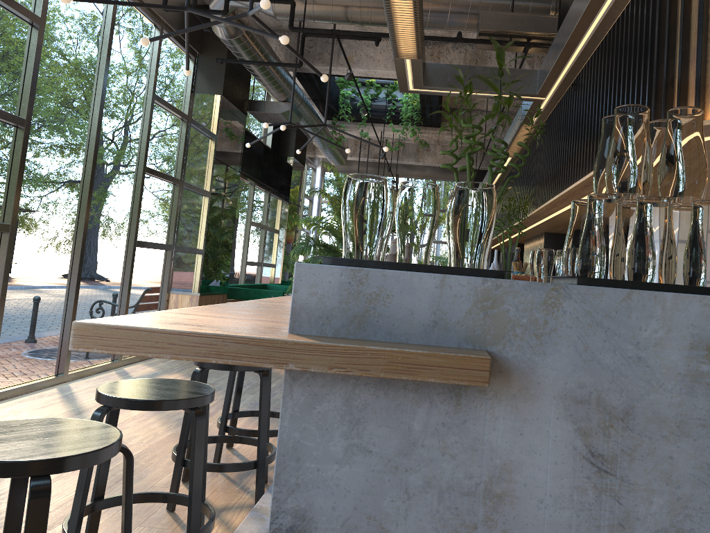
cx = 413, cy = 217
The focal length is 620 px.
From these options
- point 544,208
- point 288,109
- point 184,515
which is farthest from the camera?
point 288,109

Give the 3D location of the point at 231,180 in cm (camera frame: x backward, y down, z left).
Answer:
(-837, -49, 248)

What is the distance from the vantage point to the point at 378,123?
11.8m

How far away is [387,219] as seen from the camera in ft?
4.85

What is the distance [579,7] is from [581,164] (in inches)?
98.6

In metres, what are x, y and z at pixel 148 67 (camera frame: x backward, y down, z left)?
(-6.71, -1.63, 2.90)

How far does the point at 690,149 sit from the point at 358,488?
102 cm

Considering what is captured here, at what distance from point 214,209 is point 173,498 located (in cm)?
570

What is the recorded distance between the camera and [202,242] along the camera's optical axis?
7604 mm

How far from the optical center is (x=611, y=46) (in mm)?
4329

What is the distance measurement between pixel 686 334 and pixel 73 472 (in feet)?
10.9

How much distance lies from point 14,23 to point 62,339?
8.88 ft

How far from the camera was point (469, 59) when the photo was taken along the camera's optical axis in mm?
8474

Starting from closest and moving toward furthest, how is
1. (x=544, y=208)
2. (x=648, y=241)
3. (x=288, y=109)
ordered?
1. (x=648, y=241)
2. (x=544, y=208)
3. (x=288, y=109)

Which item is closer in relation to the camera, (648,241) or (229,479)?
(648,241)

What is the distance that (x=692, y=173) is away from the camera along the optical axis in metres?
1.35

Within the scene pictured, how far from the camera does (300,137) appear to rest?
40.0ft

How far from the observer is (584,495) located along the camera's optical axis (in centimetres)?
126

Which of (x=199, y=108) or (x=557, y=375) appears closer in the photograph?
(x=557, y=375)

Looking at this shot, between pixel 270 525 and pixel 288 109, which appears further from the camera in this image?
pixel 288 109

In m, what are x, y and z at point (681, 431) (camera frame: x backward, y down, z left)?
(-1.26, 0.44, -0.55)

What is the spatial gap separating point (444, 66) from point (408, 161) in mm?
11459

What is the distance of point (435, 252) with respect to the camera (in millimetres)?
15737
